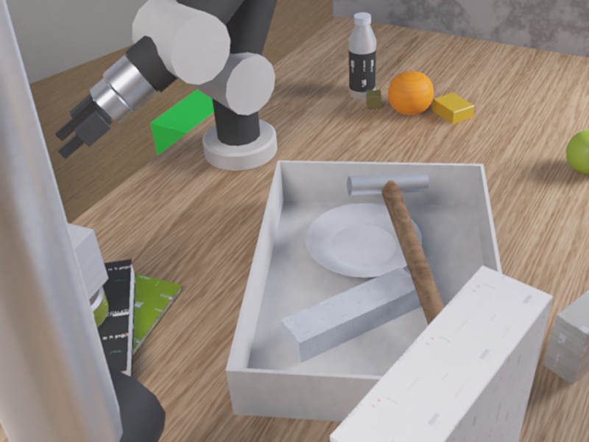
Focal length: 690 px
Between the bottle located at (361,57) and the box located at (350,314), the one that lies farther from the camera is the bottle.
The segment joining the bottle located at (361,57) and the surface at (300,213) has a length of 382 mm.
The actual distance between the box located at (350,314) and the cube located at (373,99) is close to 571 mm.
Depth comparison of the block located at (453,108) and the surface at (545,337): the farther is the block located at (453,108).
The surface at (490,153) lies at a distance from the block located at (453,108) of about 123 mm.
The estimated depth of the surface at (136,398) from the camera is 533 mm.
